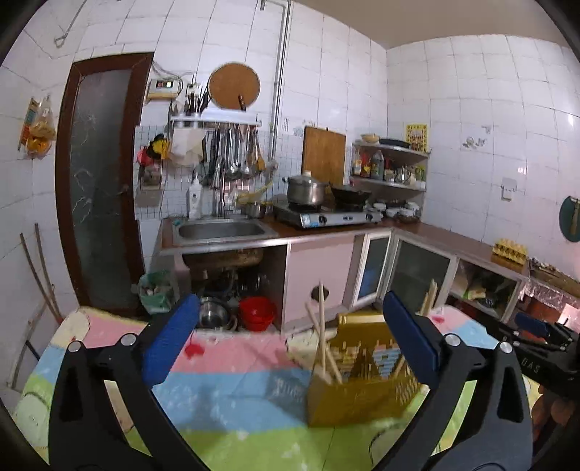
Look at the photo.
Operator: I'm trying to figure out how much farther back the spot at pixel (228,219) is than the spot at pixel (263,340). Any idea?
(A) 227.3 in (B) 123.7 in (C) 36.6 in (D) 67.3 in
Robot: C
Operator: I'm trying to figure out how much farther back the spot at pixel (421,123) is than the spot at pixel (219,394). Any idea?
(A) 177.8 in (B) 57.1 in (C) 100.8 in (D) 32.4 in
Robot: B
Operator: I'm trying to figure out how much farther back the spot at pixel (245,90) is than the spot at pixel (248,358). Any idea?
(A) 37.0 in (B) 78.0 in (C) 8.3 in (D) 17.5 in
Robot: A
